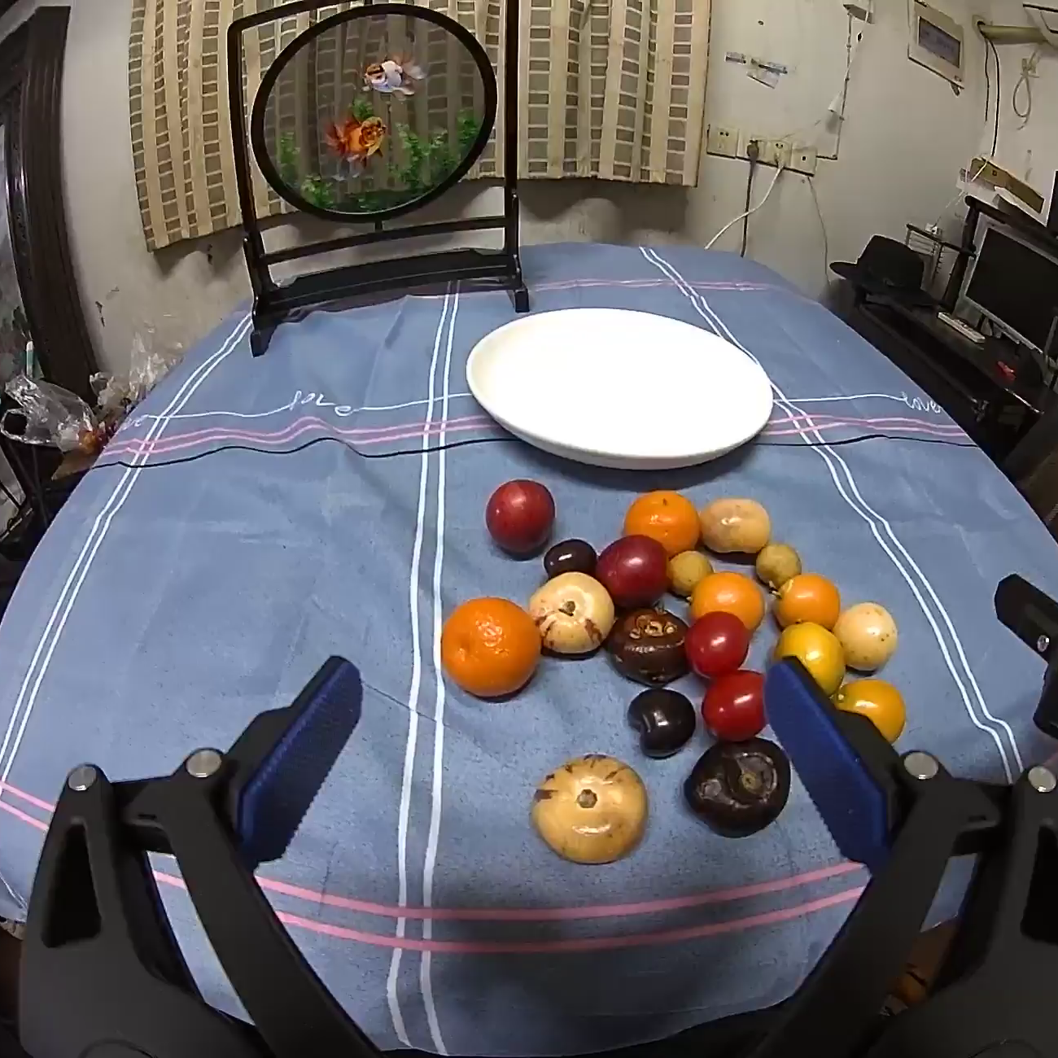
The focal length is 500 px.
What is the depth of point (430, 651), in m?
0.242
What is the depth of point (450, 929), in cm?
13.9
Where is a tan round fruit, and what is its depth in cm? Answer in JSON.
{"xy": [590, 810], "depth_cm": 16.5}
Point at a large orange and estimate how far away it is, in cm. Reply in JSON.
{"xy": [490, 648], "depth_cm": 21.0}
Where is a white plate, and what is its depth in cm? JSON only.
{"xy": [603, 387], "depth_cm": 42.7}
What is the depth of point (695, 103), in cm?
81.3
